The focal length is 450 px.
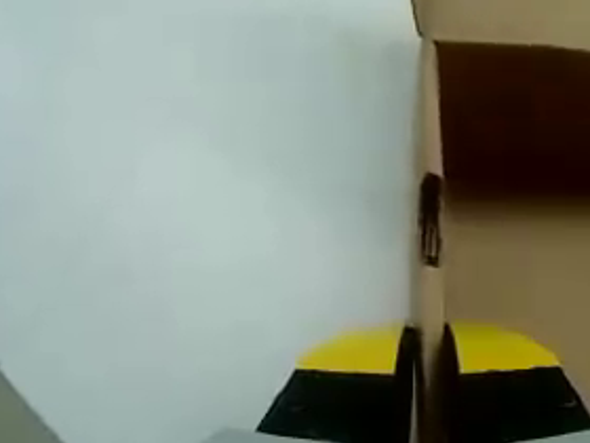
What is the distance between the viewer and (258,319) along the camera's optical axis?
201 millimetres

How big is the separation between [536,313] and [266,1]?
0.974 feet

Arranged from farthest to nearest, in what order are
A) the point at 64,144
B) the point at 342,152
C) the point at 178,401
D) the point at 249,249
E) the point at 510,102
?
the point at 64,144
the point at 342,152
the point at 249,249
the point at 178,401
the point at 510,102

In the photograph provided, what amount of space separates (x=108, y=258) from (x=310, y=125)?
0.138 meters

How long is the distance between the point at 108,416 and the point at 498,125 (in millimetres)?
223

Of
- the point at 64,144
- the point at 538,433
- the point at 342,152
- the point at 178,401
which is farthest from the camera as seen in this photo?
the point at 64,144

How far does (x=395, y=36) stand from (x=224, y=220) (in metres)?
0.172

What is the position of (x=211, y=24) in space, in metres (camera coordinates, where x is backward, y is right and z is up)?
(-0.320, -0.071, 0.147)

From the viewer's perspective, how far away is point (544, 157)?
180mm

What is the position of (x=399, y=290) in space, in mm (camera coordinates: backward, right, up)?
(-196, 45, -31)

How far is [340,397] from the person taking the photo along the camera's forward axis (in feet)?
0.279

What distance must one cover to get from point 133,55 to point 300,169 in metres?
0.179

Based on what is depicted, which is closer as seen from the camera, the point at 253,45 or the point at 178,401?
the point at 178,401

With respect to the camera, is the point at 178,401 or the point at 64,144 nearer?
the point at 178,401

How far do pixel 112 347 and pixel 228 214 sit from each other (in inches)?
3.65

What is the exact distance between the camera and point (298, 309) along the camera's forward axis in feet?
0.656

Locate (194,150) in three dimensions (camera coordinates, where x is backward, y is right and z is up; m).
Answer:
(-0.256, -0.060, 0.039)

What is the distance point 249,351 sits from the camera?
19.4 centimetres

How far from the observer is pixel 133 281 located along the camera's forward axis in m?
0.220

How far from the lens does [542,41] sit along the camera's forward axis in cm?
13.6

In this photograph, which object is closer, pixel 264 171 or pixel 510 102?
pixel 510 102

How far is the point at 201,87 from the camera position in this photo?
0.283 meters

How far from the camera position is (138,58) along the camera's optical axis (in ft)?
1.028
